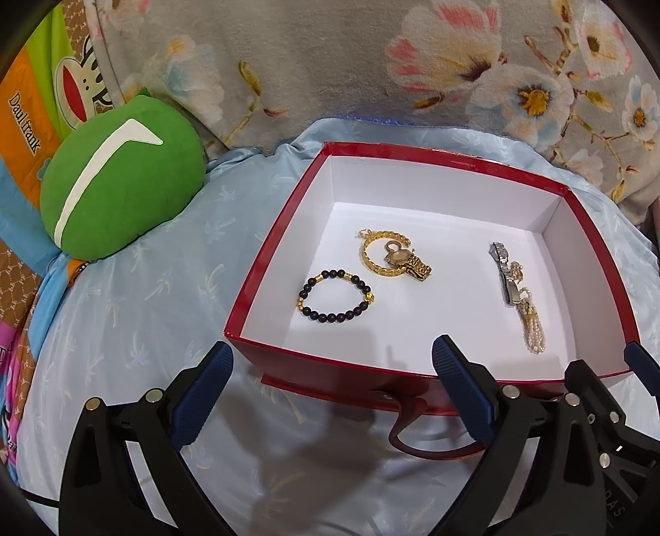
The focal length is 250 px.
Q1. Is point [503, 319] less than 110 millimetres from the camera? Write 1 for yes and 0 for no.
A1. 0

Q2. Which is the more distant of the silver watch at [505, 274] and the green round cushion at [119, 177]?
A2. The green round cushion

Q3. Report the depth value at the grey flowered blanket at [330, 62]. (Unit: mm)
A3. 290 millimetres

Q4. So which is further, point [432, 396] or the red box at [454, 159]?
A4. The red box at [454, 159]

